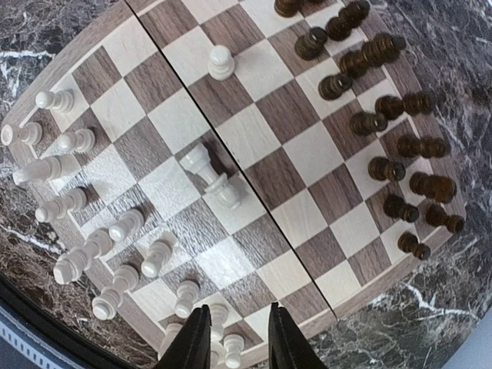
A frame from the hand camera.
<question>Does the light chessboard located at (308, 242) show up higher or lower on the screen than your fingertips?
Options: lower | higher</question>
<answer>higher</answer>
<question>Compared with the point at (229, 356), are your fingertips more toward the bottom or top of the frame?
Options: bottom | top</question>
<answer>top</answer>
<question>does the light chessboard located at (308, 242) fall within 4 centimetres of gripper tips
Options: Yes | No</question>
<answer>No</answer>
